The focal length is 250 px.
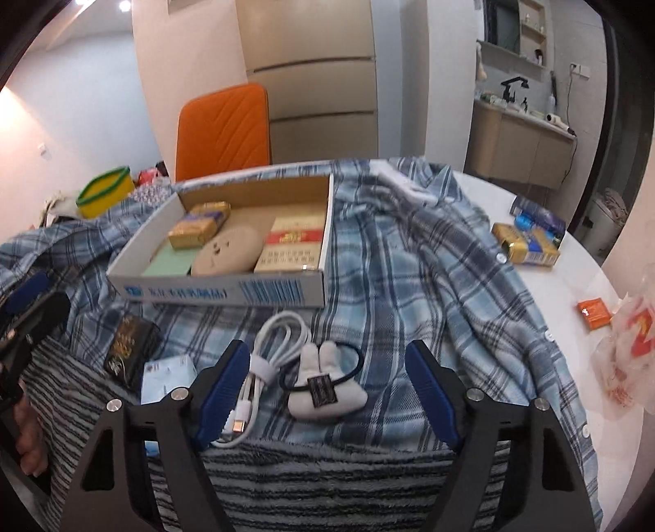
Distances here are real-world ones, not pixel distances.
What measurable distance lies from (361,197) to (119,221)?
1.272 feet

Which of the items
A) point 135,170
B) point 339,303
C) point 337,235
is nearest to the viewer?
point 339,303

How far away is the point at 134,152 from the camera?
6.943ft

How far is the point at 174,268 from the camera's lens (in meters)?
0.236

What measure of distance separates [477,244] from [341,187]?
0.213 m

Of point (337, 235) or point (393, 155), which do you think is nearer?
point (337, 235)

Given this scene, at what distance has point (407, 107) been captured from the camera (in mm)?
1138

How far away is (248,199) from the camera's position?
1.075ft

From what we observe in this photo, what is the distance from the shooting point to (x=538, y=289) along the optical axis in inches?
7.90

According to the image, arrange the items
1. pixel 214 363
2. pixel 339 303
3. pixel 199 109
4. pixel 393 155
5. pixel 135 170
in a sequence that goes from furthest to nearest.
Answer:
pixel 135 170, pixel 393 155, pixel 199 109, pixel 339 303, pixel 214 363

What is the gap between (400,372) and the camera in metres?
0.156

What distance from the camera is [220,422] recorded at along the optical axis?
2.77 inches

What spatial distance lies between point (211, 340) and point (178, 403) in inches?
5.54

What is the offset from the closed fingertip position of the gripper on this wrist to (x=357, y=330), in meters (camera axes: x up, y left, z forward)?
(-0.006, -0.022, 0.061)

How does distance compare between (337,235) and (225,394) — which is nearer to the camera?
(225,394)

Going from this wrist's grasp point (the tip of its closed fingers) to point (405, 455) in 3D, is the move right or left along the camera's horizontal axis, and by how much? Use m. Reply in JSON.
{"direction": "right", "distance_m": 0.042}

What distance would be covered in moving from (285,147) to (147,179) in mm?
2193

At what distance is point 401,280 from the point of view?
0.222 meters

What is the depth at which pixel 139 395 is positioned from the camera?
0.471 feet

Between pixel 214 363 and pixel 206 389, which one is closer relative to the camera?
pixel 206 389

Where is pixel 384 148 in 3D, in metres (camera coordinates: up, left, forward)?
(0.839, -0.374, 1.479)

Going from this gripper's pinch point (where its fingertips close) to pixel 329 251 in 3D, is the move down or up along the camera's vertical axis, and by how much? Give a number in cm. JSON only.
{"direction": "up", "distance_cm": 5.7}

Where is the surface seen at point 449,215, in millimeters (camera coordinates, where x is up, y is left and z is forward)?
(63, -128, 237)

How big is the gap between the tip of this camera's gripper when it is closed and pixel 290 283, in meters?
0.067

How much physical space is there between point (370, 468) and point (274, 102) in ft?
3.660

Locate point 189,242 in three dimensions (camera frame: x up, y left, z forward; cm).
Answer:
(3.9, 16.0, 25.9)

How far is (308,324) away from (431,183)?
0.275 m
